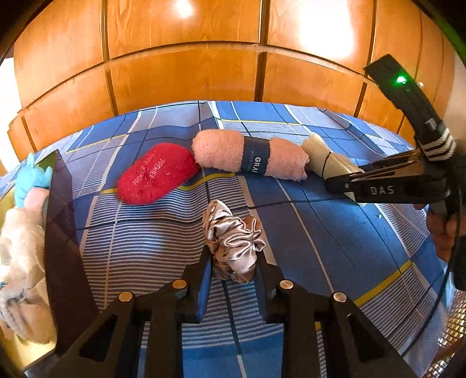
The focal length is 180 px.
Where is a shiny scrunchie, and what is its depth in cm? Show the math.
Position in the image: (231, 241)
Edge pixels: (203, 233), (256, 254)
Span in the image = sqrt((256 - 203)**2 + (254 - 233)**2) = 57 px
Physical span ~ 3.3 cm
Depth = focal length * physical span / span in the image = 180 * 3.3 / 57 = 10.4 cm
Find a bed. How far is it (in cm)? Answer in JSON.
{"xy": [335, 232], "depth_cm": 14.5}
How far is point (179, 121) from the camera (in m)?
0.297
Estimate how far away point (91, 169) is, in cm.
19.9
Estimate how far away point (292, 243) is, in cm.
13.6
